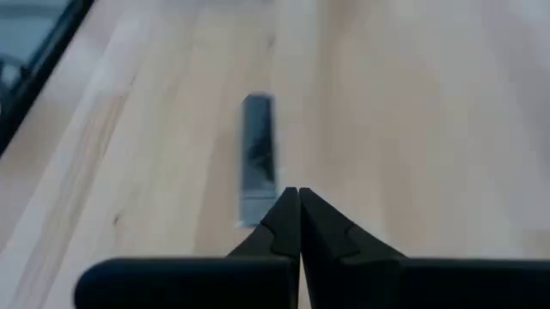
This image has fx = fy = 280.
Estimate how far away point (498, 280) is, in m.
0.034
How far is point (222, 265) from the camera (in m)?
0.035
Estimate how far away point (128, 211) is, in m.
0.213
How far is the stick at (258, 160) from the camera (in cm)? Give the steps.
Physical size ~ 2.7 cm
Opposite edges: (241, 160), (273, 161)
Size in the image = sqrt((273 - 241)**2 + (161 - 160)**2) = 32 px
Depth = focal length * physical size / size in the image = 280 * 2.7 / 32 = 23.6 cm
